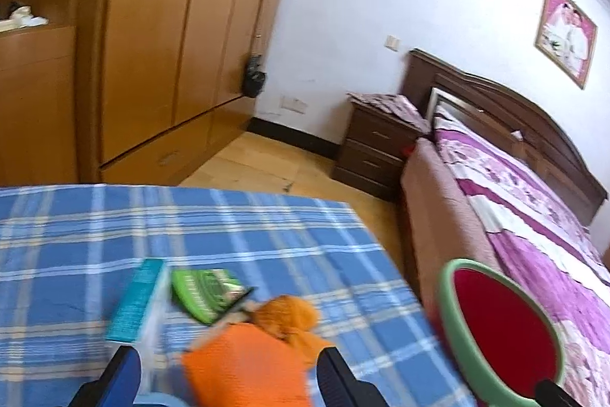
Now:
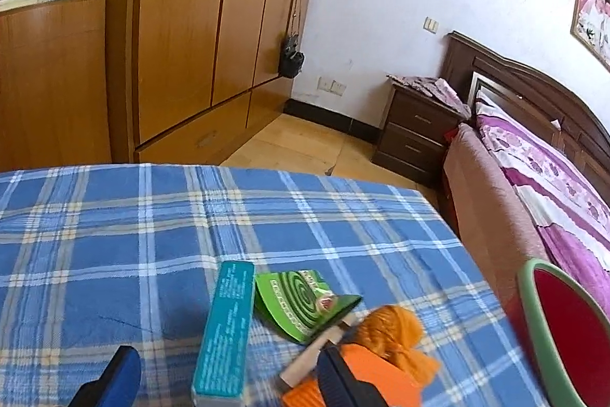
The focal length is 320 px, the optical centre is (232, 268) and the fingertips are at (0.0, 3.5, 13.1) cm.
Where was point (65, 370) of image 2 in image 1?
[29, 341]
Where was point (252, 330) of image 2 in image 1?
[169, 314]
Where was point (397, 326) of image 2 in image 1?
[291, 311]
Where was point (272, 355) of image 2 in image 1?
[185, 333]
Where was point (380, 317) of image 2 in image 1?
[275, 304]
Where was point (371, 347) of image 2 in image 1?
[265, 328]
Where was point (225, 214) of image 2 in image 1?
[160, 226]
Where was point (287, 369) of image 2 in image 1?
[194, 342]
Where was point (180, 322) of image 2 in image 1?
[115, 307]
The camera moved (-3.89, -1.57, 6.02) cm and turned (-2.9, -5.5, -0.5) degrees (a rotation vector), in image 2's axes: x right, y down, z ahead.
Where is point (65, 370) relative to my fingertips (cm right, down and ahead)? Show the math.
In image 1: (29, 341)
Lens distortion: large, but it has little effect on this depth
Without the rotation = (29, 341) rotated by (2.9, 5.5, 0.5) degrees = (71, 319)
Disparity in y = 319 - 370 = -51 px
Pixels from centre = 319 - 268 = 51 px
Depth = (focal length * move down - pixels from centre * move ahead) / disparity = (320 * (-1.57) - 51 * 6.02) / (-51) = (-502.4 - 307.02) / (-51) = -809.42 / (-51) = 15.9 cm
Right of the camera ≈ -9.5 cm
Down from the camera ≈ 5.8 cm
From the fingertips = (right, down, depth) - fingertips = (-9.5, 5.8, 15.9) - (0.0, 3.5, 13.1) = (-9.5, 2.3, 2.8) cm
If I closed now, would that point be between the fingertips? no
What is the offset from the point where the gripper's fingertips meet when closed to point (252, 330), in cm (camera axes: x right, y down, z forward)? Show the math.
In image 1: (169, 314)
Lens distortion: small
Without the rotation = (169, 314) rotated by (2.9, 5.5, 0.5) degrees = (200, 297)
Disparity in x = 200 - 252 = -52 px
Pixels from centre = 200 - 232 = -32 px
Depth = (focal length * move right - pixels from centre * move ahead) / disparity = (320 * (-3.89) - (-32) * 6.02) / (-52) = (-1244.8 - (-192.64)) / (-52) = -1052.16 / (-52) = 20.2 cm
Right of the camera = (x - centre x) * depth / focal length = (252 - 232) * 20.2 / 320 = 1.3 cm
Down from the camera = (y - centre y) * depth / focal length = (330 - 268) * 20.2 / 320 = 3.9 cm
From the fingertips = (right, down, depth) - fingertips = (1.3, 3.9, 20.2) - (0.0, 3.5, 13.1) = (1.3, 0.4, 7.1) cm
If I closed now, would that point be between the fingertips? no
